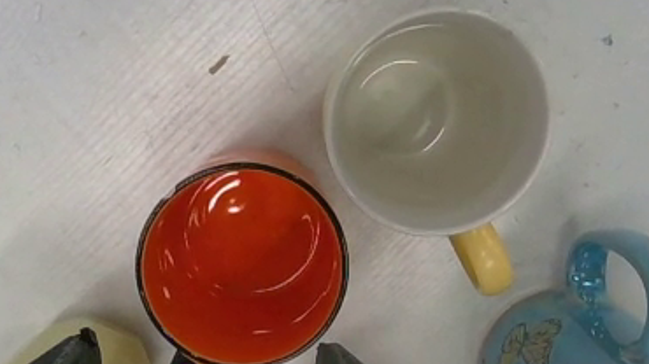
Q1. Tell me whether the yellow handle near x=483, y=261 is left or right of the end effector.
A1. right

Q2. What forward advance puts the fingertips level with the yellow handle near x=483, y=261? Give it in centimetres.
A2. 9.2

